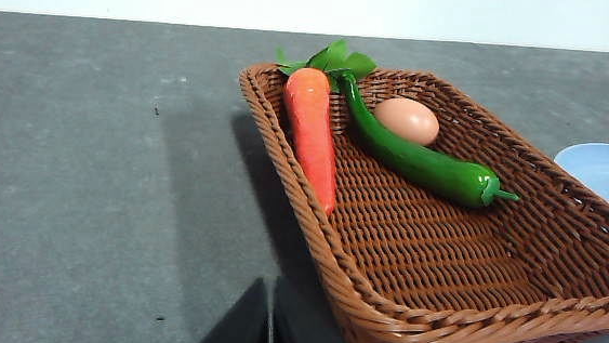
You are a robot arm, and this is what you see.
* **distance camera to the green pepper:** 350mm
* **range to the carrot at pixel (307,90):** 393mm
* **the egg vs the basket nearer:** The basket
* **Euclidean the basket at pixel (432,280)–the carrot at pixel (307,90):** 175mm
